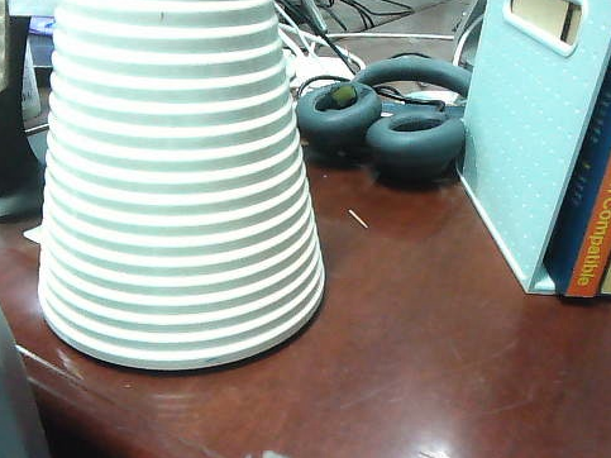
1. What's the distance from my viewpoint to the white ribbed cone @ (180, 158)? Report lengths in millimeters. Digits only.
266
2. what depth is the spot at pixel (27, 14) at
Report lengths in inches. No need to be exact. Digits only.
12
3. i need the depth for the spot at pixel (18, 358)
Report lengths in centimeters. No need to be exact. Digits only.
22
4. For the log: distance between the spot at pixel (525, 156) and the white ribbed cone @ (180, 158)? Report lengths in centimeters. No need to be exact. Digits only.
24
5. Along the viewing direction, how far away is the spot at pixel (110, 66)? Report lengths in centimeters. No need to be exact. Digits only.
25
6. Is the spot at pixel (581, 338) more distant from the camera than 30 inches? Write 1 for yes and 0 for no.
0
